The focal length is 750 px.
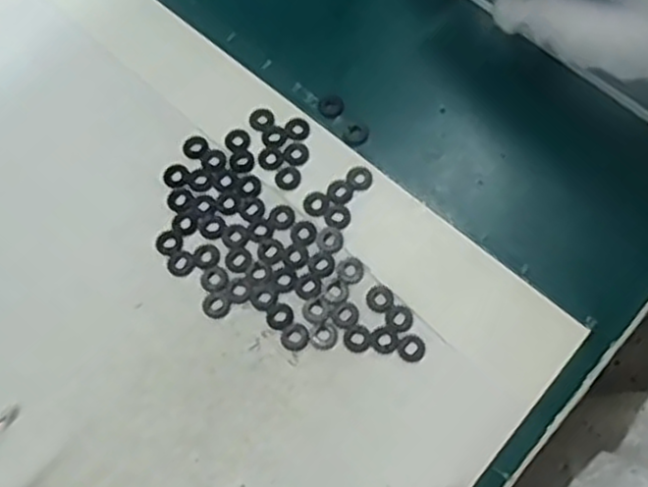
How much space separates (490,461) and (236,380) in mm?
97

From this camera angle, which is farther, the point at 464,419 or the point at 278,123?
the point at 278,123

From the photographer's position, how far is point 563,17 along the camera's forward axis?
27.6 cm

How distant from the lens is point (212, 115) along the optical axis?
1.064 ft

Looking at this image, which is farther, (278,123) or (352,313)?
(278,123)

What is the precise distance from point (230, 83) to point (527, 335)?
6.51 inches

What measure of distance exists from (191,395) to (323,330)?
5.4 centimetres

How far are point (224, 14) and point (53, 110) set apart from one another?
0.087 meters

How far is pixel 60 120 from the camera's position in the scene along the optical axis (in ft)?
1.084

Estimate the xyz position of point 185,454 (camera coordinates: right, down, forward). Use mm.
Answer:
(-50, 76, 274)

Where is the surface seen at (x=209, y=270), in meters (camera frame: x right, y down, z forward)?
(-0.045, 0.011, 0.299)

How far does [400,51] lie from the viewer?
1.088 feet

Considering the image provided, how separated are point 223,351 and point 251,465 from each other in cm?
4.4

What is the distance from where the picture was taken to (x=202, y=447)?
0.899ft

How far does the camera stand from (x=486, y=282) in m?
0.292

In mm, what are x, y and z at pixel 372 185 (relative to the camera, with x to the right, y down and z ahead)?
(20, -24, 309)

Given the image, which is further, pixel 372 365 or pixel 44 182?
pixel 44 182

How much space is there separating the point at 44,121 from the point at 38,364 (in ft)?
0.352

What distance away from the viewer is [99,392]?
28.7 cm

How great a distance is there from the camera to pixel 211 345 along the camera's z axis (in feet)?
0.946

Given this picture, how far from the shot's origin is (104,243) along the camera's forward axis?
0.307m
